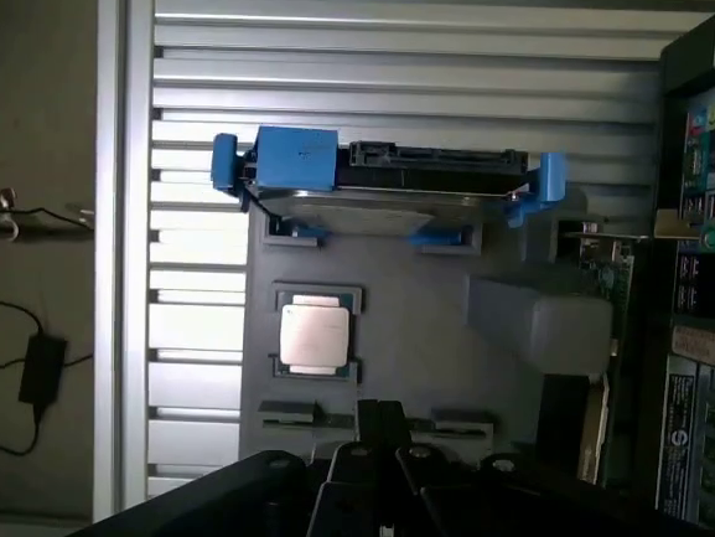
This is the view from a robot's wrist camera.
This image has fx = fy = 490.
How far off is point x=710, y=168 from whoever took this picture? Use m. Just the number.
0.281
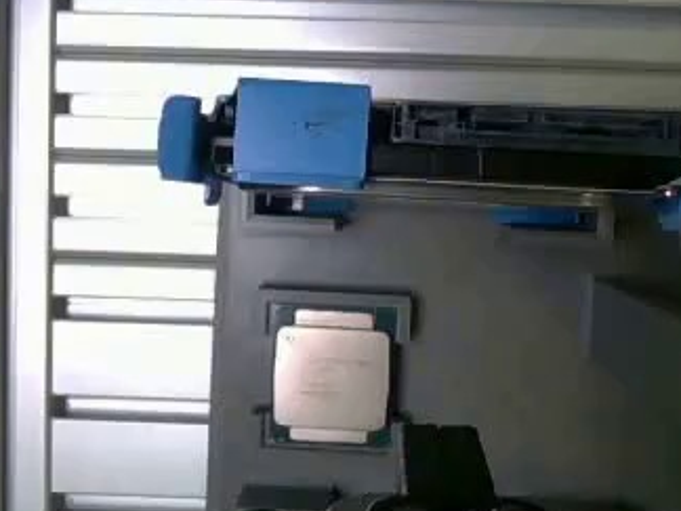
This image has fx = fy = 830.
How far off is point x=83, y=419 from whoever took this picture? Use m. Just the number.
0.340
